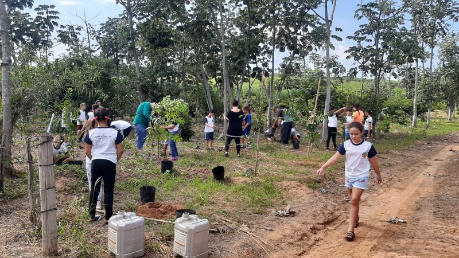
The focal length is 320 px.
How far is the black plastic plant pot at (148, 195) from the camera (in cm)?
561.7
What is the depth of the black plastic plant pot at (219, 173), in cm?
713.3
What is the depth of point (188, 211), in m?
4.71
